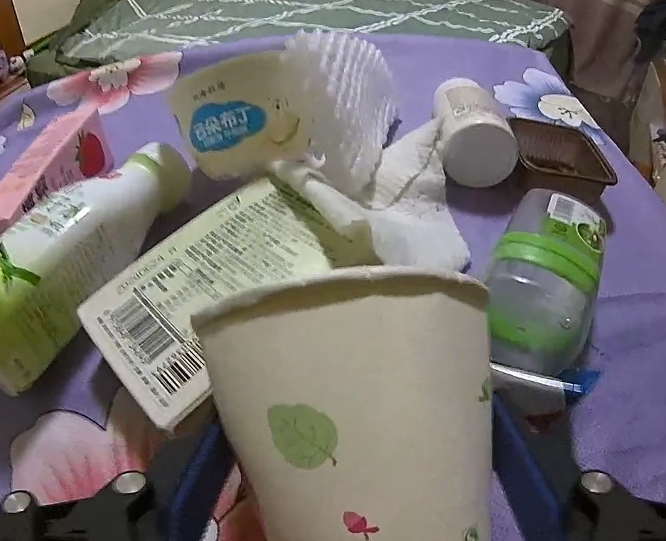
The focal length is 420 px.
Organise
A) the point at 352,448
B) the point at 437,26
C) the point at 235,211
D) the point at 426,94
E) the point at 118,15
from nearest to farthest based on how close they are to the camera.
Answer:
the point at 352,448
the point at 235,211
the point at 426,94
the point at 437,26
the point at 118,15

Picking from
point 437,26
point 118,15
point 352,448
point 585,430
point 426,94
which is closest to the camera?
point 352,448

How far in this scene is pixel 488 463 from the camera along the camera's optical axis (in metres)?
0.088

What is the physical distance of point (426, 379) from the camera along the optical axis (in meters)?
0.080

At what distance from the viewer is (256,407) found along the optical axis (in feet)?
0.272

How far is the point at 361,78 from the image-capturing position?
0.727ft

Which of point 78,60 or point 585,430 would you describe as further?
point 78,60

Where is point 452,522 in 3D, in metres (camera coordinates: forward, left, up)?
(0.076, -0.026, -0.055)

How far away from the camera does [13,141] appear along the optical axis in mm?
329

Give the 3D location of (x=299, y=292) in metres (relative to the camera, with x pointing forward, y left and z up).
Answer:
(0.081, 0.007, -0.004)

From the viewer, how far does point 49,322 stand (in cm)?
14.6

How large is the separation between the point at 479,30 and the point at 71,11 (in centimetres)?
191.2

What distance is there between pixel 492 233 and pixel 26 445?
258 millimetres

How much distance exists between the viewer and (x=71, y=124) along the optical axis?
227mm

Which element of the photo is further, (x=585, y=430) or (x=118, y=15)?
(x=118, y=15)

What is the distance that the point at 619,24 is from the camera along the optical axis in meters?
1.833

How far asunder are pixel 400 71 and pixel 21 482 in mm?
414

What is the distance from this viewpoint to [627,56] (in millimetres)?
1922

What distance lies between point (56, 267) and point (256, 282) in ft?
0.287

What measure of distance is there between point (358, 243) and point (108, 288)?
105 mm

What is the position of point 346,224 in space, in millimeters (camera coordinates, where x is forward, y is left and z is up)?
(156, -5, 17)

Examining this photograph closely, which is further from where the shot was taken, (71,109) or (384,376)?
(71,109)

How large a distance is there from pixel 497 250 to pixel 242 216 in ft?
0.355
